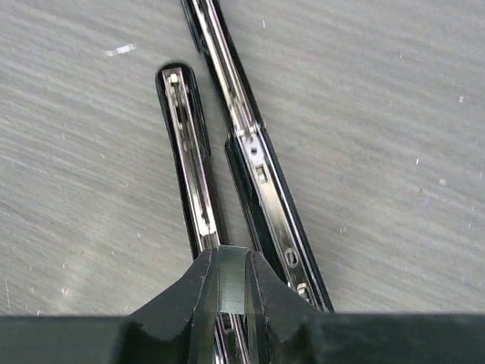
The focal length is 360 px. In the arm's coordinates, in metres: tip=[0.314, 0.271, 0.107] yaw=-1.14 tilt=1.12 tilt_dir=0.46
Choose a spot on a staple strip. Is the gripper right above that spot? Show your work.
Staple strip: at (233, 289)
Where the gripper would land: (231, 258)
Offset right in the image ≈ 0.001 m
Offset up in the image ≈ -0.013 m
Image right, in the arm's axes = (cos(yaw), sin(yaw)) = (cos(-1.14), sin(-1.14)) = (0.418, -0.909)
Image up, in the arm's axes = (-sin(yaw), cos(yaw)) = (0.909, 0.418)
Move = offset right × image right + offset up × image up = 0.001 × (0.418, -0.909) + (-0.013) × (0.909, 0.418) = (-0.011, -0.006) m
Target = tip + move = (0.314, 0.271) + (-0.011, -0.006) = (0.303, 0.265) m
Length of the move = √((-0.011)² + (-0.006)²) = 0.013 m
Lined up (within 0.02 m)? 0.013 < 0.02, so yes
